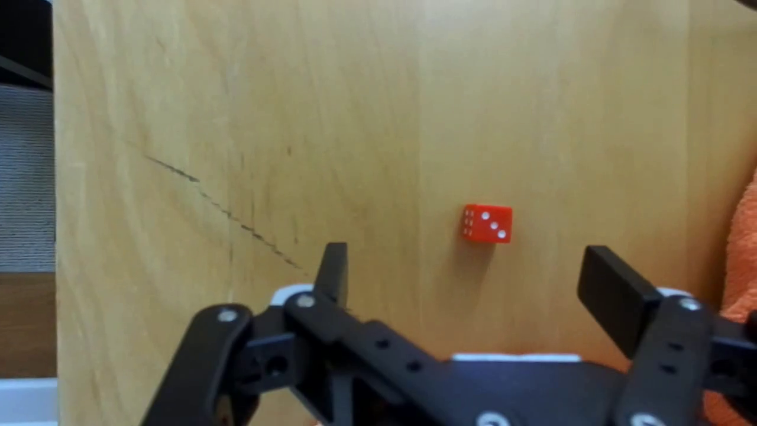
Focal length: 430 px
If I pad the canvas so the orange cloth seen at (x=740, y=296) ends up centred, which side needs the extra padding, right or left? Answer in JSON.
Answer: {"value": "right"}
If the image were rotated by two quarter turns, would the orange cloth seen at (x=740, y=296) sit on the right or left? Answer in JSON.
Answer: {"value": "left"}
